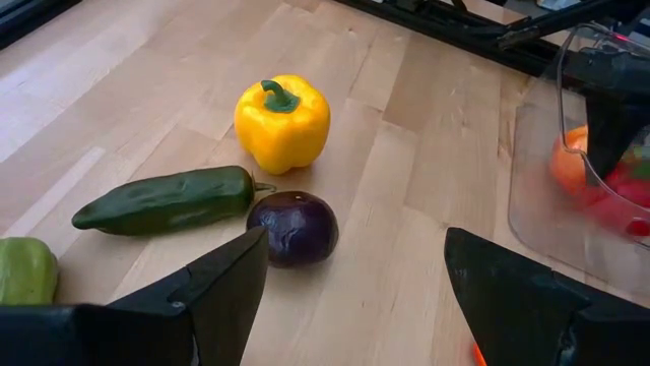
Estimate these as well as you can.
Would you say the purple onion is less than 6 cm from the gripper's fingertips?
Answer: No.
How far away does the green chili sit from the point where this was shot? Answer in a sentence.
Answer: The distance from the camera to the green chili is 24.3 cm.
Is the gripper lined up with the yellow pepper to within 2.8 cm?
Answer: No.
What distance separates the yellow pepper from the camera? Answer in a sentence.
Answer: The camera sees the yellow pepper at a depth of 25.0 cm.
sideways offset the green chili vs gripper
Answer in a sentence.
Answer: The horizontal offset in the image from the tool tip to the green chili is 13.0 cm to the left.
